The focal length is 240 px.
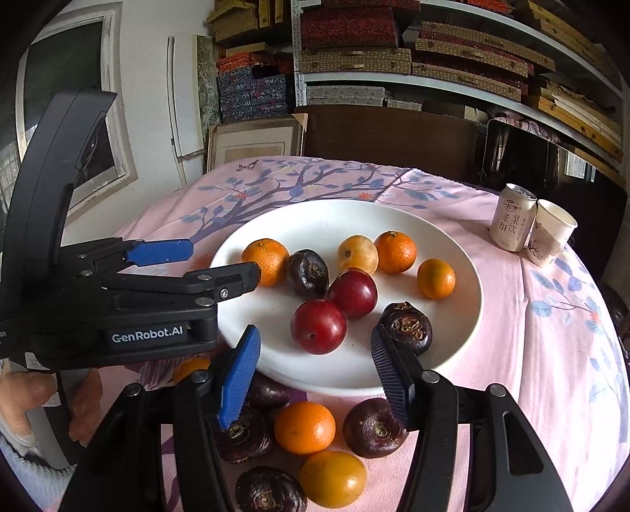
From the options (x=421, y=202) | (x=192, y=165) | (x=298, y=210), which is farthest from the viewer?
(x=192, y=165)

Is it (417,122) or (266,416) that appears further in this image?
(417,122)

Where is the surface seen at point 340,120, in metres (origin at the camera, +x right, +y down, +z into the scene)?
(0.114, -0.712, 1.011)

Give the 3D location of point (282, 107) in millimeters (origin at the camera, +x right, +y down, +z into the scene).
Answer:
(-196, -908, 1140)

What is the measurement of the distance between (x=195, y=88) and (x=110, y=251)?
1541mm

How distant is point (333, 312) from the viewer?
159mm

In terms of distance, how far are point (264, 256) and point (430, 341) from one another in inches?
6.02

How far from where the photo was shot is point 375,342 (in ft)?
0.36

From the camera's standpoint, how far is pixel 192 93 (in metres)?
1.04

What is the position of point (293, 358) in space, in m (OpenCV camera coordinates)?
(-0.017, 0.066, 0.170)

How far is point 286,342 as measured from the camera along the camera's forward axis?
0.600 ft

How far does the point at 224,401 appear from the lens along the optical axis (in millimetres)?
67

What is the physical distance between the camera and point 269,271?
0.21 metres

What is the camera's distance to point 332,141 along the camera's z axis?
42.35 inches

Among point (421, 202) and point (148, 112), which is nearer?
point (421, 202)

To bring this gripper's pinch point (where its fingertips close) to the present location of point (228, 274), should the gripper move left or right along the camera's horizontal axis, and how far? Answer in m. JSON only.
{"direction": "left", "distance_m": 0.050}

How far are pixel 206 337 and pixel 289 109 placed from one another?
1393mm

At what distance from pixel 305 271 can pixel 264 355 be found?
0.252ft

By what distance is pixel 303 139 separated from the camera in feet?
3.55

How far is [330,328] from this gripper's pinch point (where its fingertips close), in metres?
0.03

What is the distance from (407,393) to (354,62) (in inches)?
48.68

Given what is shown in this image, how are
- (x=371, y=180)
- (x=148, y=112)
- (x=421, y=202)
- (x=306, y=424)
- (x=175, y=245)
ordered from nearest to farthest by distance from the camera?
1. (x=306, y=424)
2. (x=175, y=245)
3. (x=421, y=202)
4. (x=371, y=180)
5. (x=148, y=112)

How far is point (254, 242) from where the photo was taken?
8.62 inches

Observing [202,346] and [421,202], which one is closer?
[202,346]

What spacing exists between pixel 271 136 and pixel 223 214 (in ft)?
3.16

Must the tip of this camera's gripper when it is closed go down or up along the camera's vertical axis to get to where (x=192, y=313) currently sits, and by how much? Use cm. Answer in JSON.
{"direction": "up", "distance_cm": 1.9}

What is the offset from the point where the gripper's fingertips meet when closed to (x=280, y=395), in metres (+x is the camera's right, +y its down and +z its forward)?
(-0.023, 0.041, 0.004)
